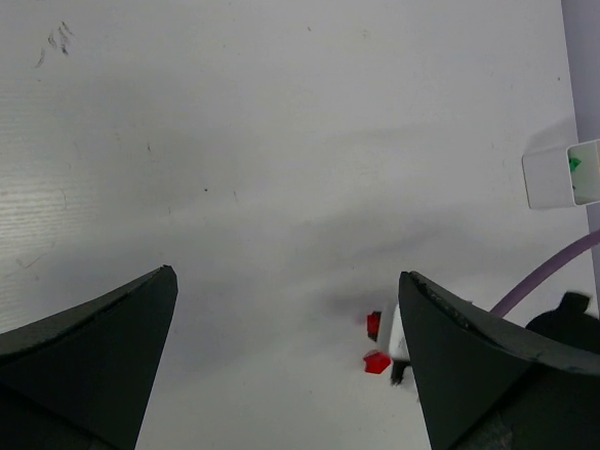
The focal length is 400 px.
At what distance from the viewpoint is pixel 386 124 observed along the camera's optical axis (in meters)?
0.495

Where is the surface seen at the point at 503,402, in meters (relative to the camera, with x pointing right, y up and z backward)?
(0.037, -0.033, -0.072)

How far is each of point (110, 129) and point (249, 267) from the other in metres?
0.172

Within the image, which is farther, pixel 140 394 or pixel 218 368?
pixel 218 368

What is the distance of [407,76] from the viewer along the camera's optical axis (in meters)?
0.519

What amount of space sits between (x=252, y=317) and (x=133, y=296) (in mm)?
286

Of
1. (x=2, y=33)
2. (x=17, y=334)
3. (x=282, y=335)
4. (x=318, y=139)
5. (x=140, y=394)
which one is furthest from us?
(x=318, y=139)

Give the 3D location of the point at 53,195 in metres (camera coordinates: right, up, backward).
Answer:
(-0.189, 0.023, -0.307)

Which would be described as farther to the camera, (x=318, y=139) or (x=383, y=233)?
(x=383, y=233)

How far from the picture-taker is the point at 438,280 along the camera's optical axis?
53.7 cm

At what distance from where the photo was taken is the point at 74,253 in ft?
1.026

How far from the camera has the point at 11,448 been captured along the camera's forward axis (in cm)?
7.0

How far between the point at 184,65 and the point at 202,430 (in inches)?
13.09

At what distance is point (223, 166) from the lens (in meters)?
0.381

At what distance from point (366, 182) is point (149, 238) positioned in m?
0.254

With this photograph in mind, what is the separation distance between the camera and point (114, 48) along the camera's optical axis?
1.096 ft

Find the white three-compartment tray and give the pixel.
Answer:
[548, 179]

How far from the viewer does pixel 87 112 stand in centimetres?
32.2
